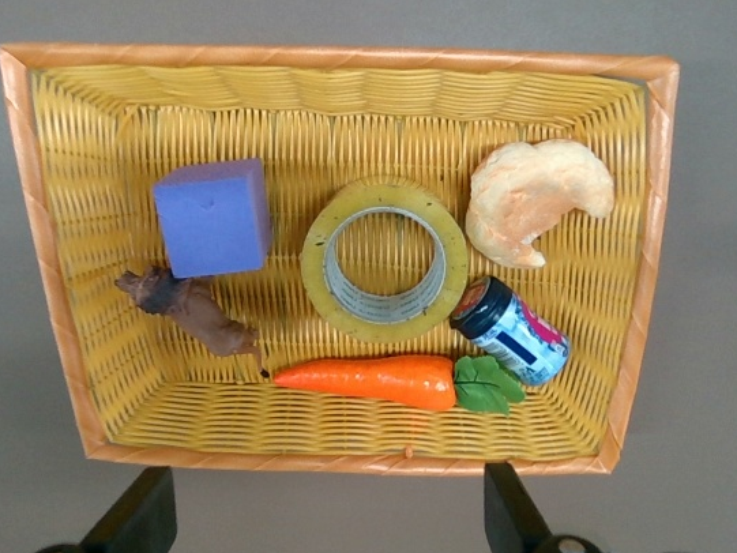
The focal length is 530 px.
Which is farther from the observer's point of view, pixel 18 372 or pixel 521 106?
pixel 18 372

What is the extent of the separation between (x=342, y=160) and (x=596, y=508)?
1.232 feet

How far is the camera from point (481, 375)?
15.22 inches

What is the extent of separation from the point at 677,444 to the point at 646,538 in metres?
0.10

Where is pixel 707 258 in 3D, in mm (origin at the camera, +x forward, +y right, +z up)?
(400, 259, 14)

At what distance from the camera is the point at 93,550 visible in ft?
0.36

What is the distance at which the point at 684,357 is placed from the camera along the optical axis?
42.4cm

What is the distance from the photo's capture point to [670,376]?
1.407ft

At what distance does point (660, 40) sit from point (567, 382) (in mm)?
253

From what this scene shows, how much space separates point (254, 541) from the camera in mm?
479

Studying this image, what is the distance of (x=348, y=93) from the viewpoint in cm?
33.2

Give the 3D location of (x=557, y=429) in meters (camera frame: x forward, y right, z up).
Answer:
(0.407, 0.147, -0.119)

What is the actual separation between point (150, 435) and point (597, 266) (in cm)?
35.1

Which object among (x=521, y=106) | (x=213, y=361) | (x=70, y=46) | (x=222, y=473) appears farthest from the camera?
(x=222, y=473)

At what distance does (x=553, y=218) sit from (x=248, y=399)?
0.876 feet

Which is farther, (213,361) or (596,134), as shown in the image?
(213,361)

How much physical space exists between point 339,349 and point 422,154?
0.16 metres

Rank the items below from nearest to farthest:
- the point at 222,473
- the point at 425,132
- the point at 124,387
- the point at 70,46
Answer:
the point at 70,46, the point at 425,132, the point at 124,387, the point at 222,473

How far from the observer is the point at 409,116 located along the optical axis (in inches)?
14.46

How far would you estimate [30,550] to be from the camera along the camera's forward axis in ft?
1.58

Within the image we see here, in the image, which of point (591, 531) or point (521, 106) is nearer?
point (521, 106)

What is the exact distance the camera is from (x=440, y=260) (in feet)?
1.18

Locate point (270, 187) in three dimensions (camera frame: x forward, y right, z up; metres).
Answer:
(0.385, -0.072, 0.065)
